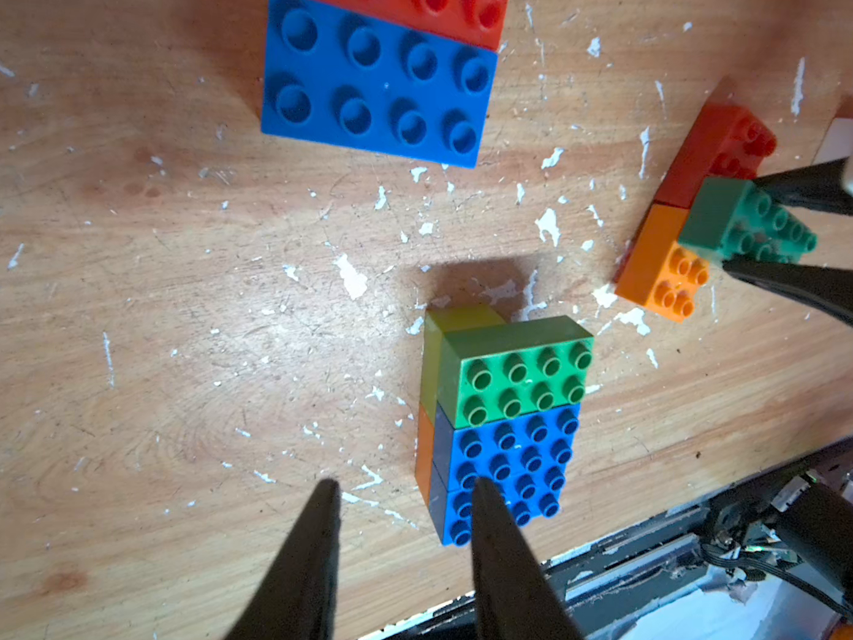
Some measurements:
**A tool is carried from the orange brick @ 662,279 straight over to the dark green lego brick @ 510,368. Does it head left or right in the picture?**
left

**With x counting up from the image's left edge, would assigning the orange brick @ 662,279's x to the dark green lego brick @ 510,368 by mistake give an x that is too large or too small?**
too large

